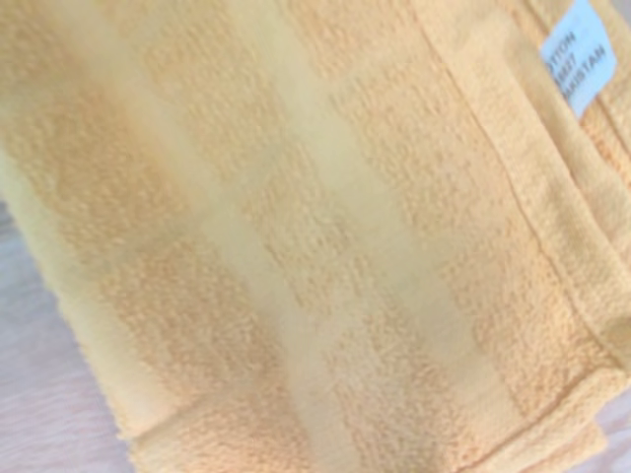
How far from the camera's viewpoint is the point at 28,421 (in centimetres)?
21.1

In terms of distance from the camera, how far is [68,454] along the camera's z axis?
8.26 inches

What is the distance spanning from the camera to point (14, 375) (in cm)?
21.1

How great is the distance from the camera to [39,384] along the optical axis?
211 millimetres

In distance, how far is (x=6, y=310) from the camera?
211 millimetres

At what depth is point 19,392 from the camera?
0.693 ft

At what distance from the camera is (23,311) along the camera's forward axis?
211 millimetres

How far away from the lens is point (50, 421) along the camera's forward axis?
0.210 metres

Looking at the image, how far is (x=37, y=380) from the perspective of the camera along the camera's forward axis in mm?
211
